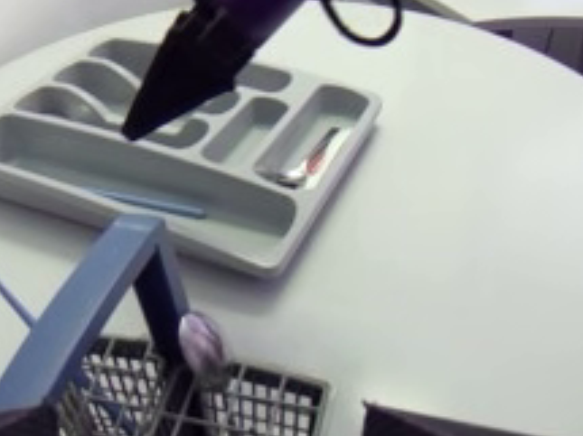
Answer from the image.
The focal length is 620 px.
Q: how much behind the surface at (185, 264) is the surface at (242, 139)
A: 11.2 cm
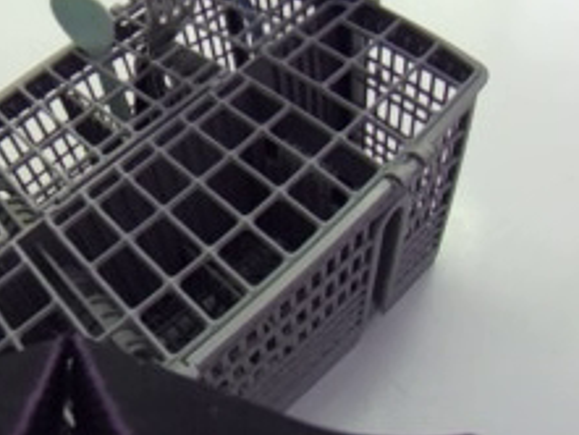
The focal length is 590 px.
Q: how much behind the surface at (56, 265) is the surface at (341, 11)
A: 6.5 cm
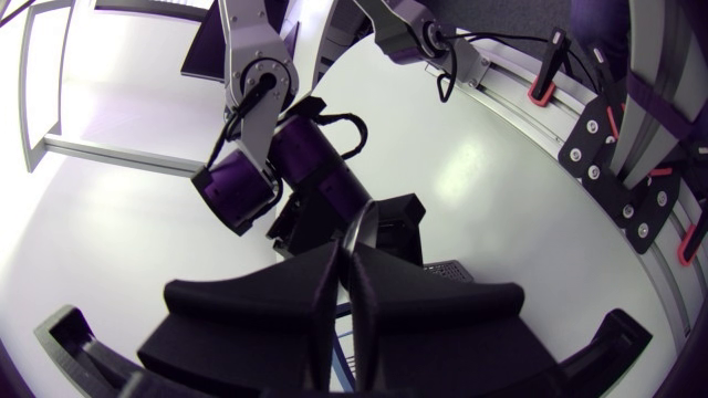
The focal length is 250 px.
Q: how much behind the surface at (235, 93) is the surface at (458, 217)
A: 18.1 cm
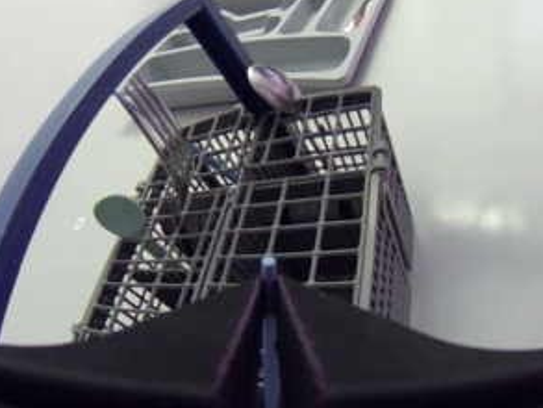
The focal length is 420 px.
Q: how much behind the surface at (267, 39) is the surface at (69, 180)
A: 9.7 cm
